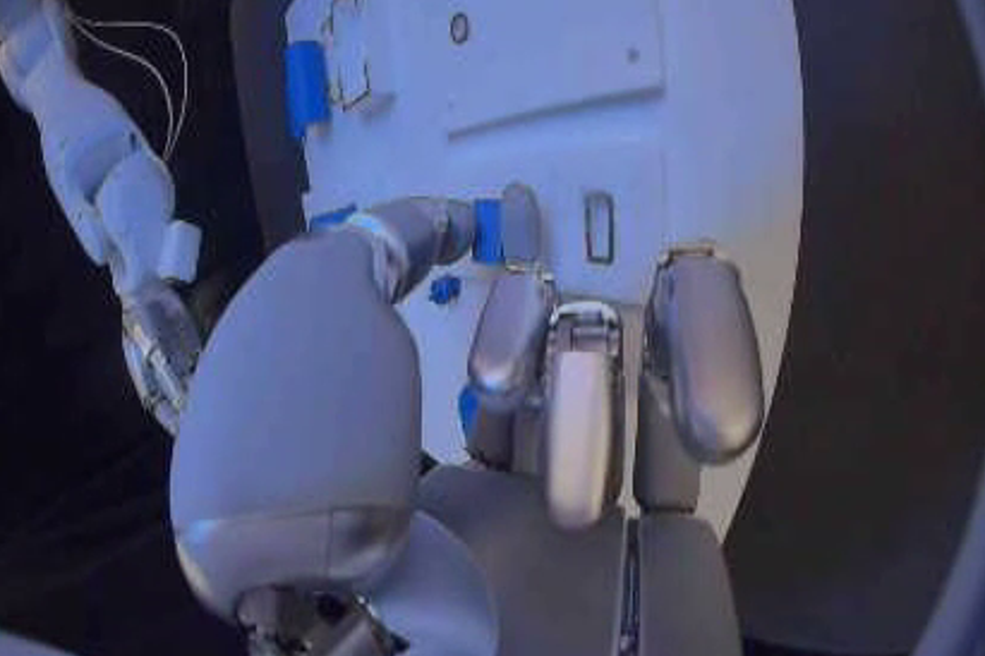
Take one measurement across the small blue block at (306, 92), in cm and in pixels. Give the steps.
True span: about 5.9 cm
Opposite edges: (303, 41), (309, 122)
Span in pixels = sqrt((309 - 303)^2 + (122 - 41)^2) = 81 px
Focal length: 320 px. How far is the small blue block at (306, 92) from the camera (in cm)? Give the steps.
Depth = focal length * true span / span in pixels = 320 * 5.9 / 81 = 23.3 cm
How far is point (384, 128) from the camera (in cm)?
21.2
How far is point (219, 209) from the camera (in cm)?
52.8
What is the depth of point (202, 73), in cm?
46.4
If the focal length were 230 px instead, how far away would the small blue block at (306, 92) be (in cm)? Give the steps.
Depth = focal length * true span / span in pixels = 230 * 5.9 / 81 = 16.8 cm
